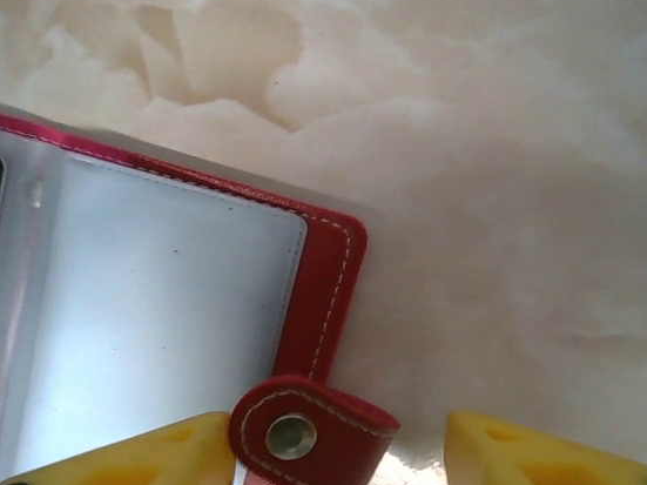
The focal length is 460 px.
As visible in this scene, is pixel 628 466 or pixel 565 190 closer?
pixel 628 466

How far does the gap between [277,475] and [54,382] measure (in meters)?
0.070

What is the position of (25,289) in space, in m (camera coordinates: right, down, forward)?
(-0.075, 0.012, 0.117)

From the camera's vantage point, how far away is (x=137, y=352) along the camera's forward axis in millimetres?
115

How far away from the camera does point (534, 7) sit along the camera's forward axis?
0.100 metres

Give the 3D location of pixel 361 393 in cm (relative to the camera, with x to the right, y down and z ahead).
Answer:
(0.9, 3.7, 11.0)

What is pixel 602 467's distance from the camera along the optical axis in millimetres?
65

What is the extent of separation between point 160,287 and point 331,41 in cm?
7.0

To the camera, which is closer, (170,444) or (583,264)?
(170,444)

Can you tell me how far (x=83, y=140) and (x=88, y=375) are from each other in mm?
58

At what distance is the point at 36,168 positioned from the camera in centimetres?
11.5

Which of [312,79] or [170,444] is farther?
[312,79]

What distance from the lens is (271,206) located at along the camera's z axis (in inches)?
4.30

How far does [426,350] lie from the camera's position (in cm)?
10.8

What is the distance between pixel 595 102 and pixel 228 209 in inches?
3.37

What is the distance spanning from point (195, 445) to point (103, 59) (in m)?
0.090

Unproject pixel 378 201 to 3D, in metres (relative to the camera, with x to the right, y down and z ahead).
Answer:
(0.013, -0.009, 0.106)

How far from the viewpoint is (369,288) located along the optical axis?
0.108 meters

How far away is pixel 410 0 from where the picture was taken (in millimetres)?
102

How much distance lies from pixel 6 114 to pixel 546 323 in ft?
0.455

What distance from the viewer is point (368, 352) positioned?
109 millimetres
